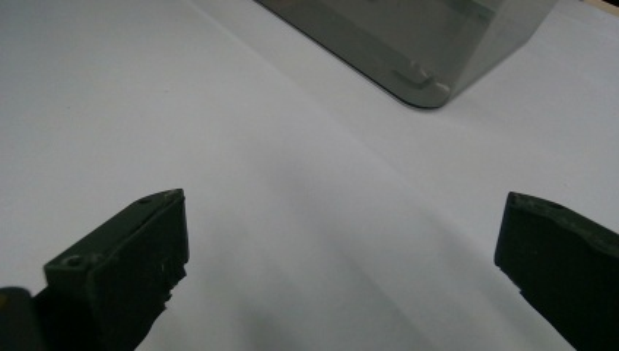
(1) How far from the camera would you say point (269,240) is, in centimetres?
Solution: 13.5 centimetres
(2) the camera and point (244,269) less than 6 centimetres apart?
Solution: no
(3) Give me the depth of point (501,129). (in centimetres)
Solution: 18.9 centimetres
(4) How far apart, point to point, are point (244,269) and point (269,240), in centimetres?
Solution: 1.6 centimetres
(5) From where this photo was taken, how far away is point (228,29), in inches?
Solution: 8.7 inches
